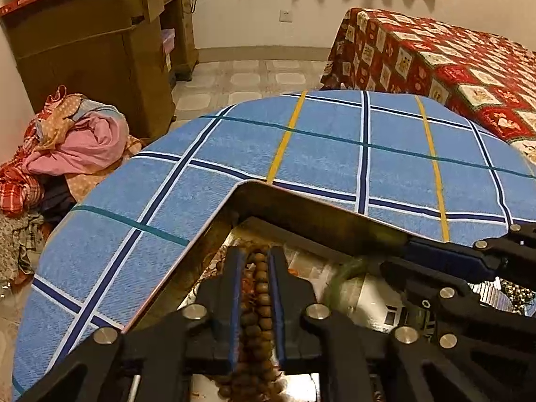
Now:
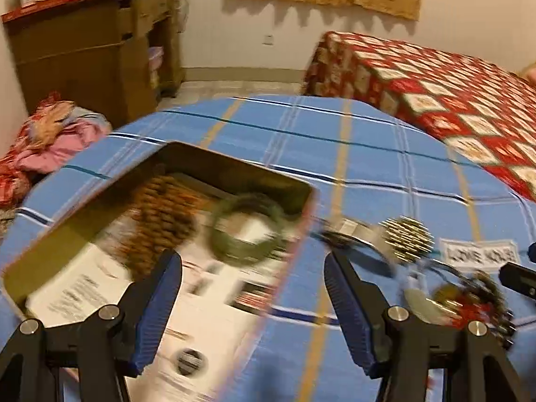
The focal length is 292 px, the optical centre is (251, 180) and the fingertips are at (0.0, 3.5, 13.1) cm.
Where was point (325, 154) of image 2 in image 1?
[416, 175]
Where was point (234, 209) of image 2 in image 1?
[349, 278]
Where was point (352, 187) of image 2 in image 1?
[456, 222]
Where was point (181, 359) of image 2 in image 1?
out of view
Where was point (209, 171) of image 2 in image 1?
[300, 217]
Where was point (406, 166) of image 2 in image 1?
[497, 188]
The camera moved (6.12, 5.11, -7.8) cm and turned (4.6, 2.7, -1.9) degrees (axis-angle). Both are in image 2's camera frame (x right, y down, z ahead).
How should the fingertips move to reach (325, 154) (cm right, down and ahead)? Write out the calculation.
In image 1: (416, 175)
Lens distortion: too large to triangulate
Depth ≈ 32.9 cm
Right of the camera ≈ 8.5 cm
Down from the camera ≈ -3.0 cm
From the fingertips = (right, down, depth) − fingertips = (8.5, -3.0, 32.9) − (0.0, 3.5, 13.1) = (8.5, -6.5, 19.8) cm
Between the fingers? no
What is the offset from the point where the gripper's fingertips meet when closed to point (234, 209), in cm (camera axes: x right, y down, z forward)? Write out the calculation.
In image 1: (349, 278)
Lens distortion: large, but it has little effect on this depth
With the camera's turn undone = (349, 278) rotated by (-4.6, -2.7, 1.9) degrees = (333, 306)
Shift in x = 333 − 234 = 99 px
Pixels from centre = 333 − 251 = 82 px
Depth = (focal length × move right − pixels from centre × move ahead) / shift = (292 × 6.12 − 82 × (-7.8)) / 99 = (1787.04 − (-639.6)) / 99 = 2426.64 / 99 = 24.5 cm
Right of the camera = (x − centre x) × depth / focal length = (234 − 251) × 24.5 / 292 = -1.4 cm
Down from the camera = (y − centre y) × depth / focal length = (209 − 180) × 24.5 / 292 = 2.4 cm
From the fingertips = (right, down, depth) − fingertips = (-1.4, 2.4, 24.5) − (0.0, 3.5, 13.1) = (-1.4, -1.1, 11.4) cm
Between the fingers? no
